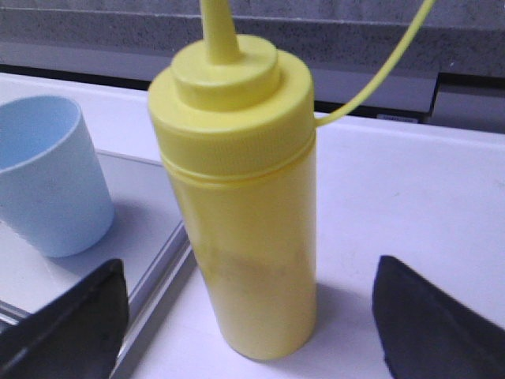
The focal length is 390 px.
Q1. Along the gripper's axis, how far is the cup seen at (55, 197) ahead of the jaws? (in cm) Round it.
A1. 10 centimeters.

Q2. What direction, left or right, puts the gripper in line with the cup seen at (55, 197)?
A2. Left.

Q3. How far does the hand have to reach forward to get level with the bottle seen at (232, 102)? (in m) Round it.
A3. 0.03 meters.

